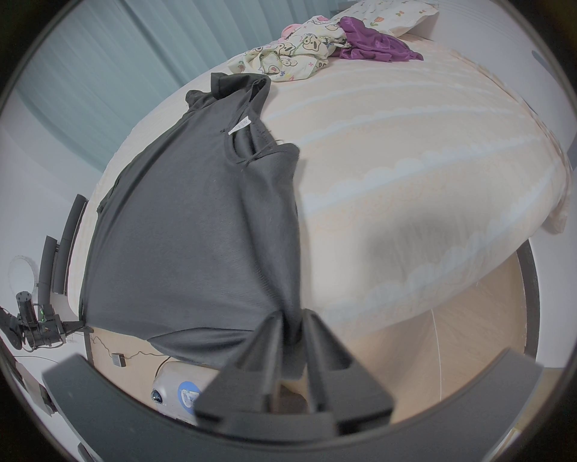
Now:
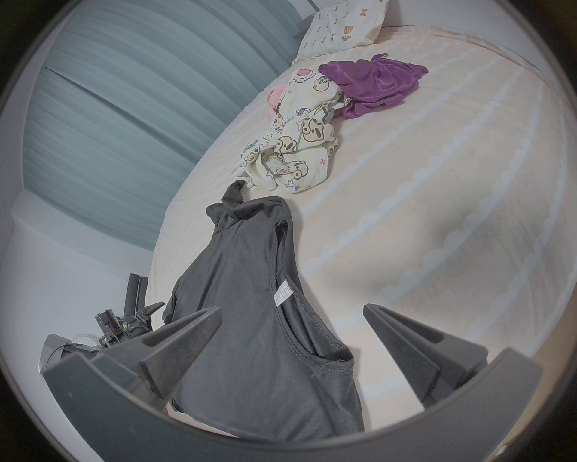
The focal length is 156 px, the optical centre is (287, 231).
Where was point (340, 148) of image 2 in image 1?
[328, 67]
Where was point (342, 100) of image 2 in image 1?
[343, 43]
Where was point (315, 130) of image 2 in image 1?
[313, 42]
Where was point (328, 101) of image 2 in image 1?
[332, 38]
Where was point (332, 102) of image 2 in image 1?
[335, 40]
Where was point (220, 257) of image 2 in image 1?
[184, 126]
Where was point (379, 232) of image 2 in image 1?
[341, 98]
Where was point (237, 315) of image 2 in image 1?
[180, 161]
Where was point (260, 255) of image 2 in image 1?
[227, 113]
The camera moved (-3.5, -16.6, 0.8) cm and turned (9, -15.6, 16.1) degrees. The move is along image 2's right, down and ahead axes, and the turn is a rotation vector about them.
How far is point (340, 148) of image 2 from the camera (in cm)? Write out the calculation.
In image 1: (328, 67)
Lens distortion: too large to triangulate
Estimated depth ≈ 23.3 cm
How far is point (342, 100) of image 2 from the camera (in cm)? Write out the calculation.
In image 1: (343, 43)
Lens distortion: too large to triangulate
Estimated depth ≈ 22.1 cm
